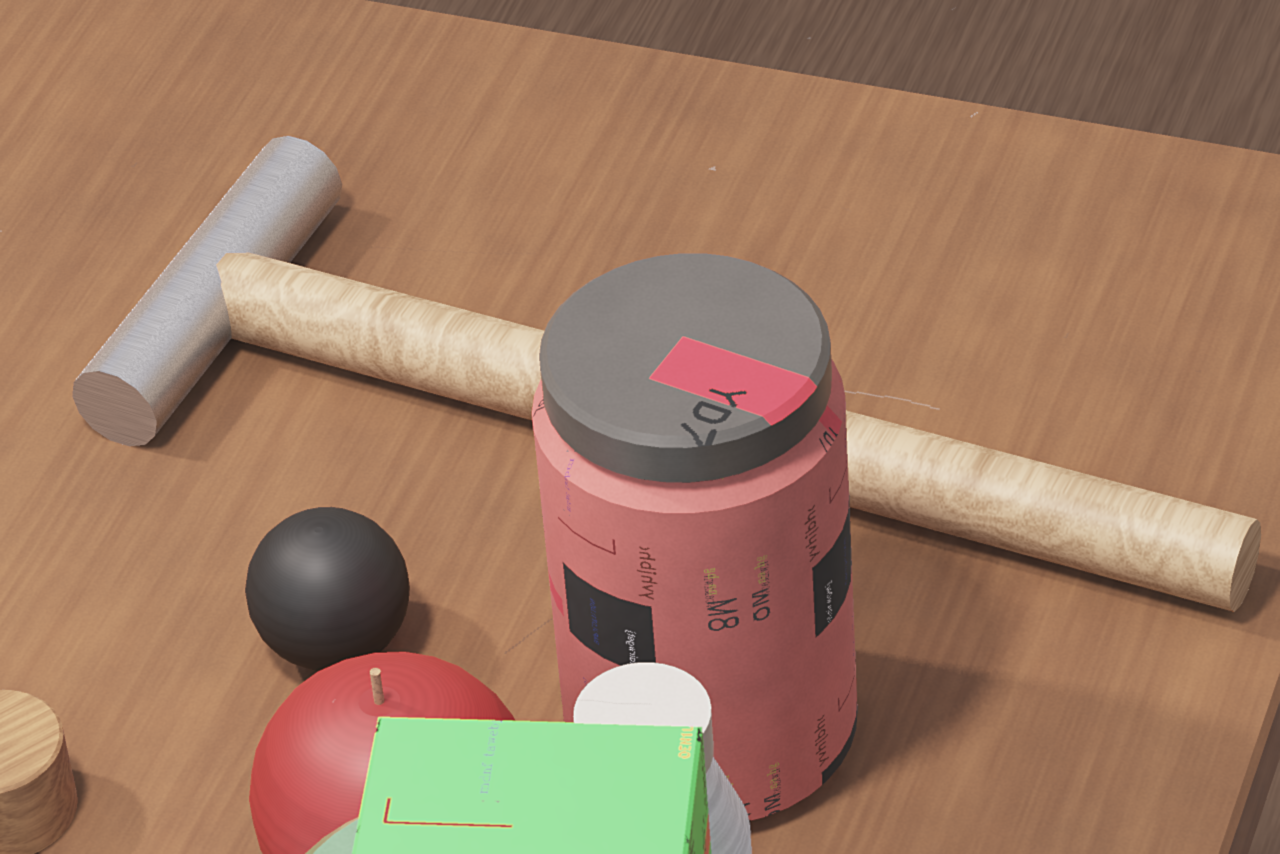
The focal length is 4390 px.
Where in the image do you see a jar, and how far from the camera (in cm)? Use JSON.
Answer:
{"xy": [704, 507], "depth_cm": 102.4}

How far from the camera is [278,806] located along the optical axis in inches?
41.48

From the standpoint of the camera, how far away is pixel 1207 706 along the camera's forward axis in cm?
112.6

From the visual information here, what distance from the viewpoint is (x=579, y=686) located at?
1087 mm

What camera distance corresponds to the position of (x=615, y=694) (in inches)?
37.92

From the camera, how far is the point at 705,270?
1.057m

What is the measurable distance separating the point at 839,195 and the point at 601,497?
0.910 feet

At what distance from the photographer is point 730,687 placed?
106.5 centimetres

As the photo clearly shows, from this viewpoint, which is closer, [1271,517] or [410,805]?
[410,805]

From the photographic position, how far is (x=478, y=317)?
47.93 inches

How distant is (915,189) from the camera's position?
1.286 m

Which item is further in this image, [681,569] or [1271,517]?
[1271,517]

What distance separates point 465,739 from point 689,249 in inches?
18.34

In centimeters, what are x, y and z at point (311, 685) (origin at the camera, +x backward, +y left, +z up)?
(-106.8, 8.0, -6.3)

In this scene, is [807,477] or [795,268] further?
[795,268]

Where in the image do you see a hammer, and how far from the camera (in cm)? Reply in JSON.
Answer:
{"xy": [503, 375], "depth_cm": 120.6}

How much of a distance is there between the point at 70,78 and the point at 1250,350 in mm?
377

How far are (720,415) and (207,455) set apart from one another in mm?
243

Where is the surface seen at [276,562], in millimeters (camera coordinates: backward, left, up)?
(-1130, 93, -35)
